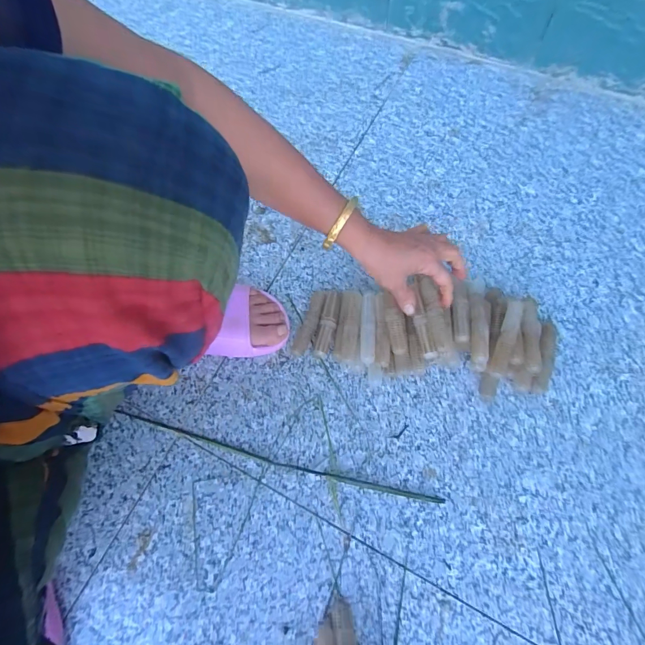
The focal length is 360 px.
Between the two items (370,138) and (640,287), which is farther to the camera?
(370,138)

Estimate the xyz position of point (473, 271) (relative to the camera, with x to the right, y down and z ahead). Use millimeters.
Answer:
(214, -72, 512)

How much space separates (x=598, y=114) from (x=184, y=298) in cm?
78.8

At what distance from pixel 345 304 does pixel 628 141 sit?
0.557 metres

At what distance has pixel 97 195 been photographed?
11.2cm

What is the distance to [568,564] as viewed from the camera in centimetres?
38.1

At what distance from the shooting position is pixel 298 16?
743 mm

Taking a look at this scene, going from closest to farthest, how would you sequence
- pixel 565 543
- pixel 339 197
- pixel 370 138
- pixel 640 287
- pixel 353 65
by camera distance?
1. pixel 339 197
2. pixel 565 543
3. pixel 640 287
4. pixel 370 138
5. pixel 353 65

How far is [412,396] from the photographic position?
45.2 cm

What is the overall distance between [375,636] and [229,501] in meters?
0.205

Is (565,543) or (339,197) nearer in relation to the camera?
(339,197)

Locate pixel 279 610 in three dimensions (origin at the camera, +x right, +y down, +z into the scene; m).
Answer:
(-0.045, 0.303, 0.379)

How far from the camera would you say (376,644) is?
36.6 centimetres

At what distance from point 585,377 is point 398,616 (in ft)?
1.161

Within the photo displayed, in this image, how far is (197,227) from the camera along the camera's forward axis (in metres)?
0.140

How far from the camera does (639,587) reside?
372 mm

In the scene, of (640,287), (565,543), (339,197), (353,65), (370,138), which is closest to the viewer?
(339,197)

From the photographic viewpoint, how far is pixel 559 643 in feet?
1.172

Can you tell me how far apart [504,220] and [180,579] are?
626 mm

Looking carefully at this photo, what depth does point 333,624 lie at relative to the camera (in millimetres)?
363

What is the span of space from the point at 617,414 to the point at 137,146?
0.549m

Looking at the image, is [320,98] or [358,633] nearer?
[358,633]

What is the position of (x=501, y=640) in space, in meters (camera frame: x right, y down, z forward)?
(0.179, 0.318, 0.361)
